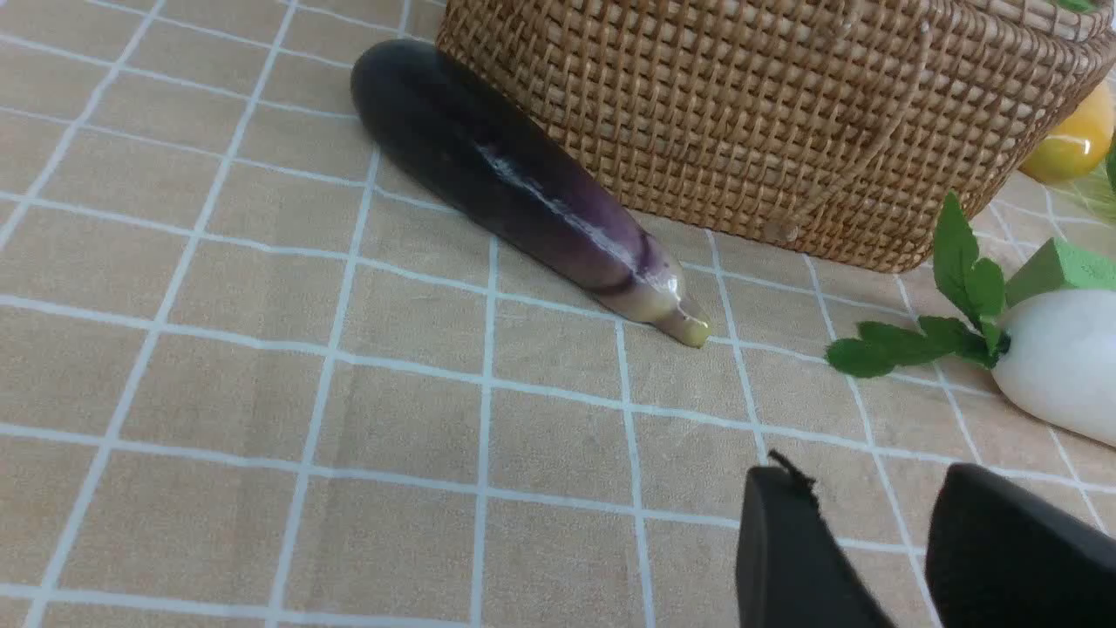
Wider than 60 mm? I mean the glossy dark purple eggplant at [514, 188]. No.
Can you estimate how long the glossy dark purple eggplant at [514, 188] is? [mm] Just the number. 157
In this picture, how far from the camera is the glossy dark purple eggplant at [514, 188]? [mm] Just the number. 278
